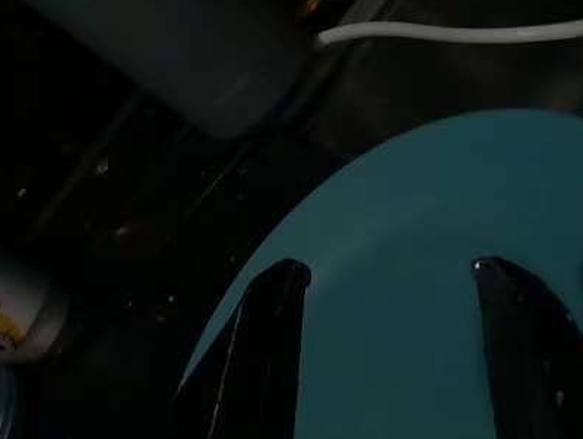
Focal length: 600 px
Estimate depth: the spot at pixel [401, 435]. Give it in centimetres. Round it.
Answer:
~18 centimetres
Is the spot at pixel [116, 49] nearer to the point the photo was taken from than the spot at pixel [19, 316]? Return a boolean.
Answer:
True
Please compute the straight-line distance between the spot at pixel [50, 13] and the spot at pixel [547, 174]. Give it in centimetres. Round it.
Answer:
~33 centimetres
does the camera sit more than 60 centimetres from the spot at pixel [398, 46]
Return a boolean.
Answer:
False
What's the depth of the spot at pixel [50, 13] in this frame, in centimetres? Round it.
Answer:
~38 centimetres
From the camera, how far is the spot at pixel [547, 193], in centimetres? Round it.
Answer:
~14 centimetres
How far does the spot at pixel [547, 174] lie from the point of view of this shot, in centimetres? Round it.
Answer:
~15 centimetres
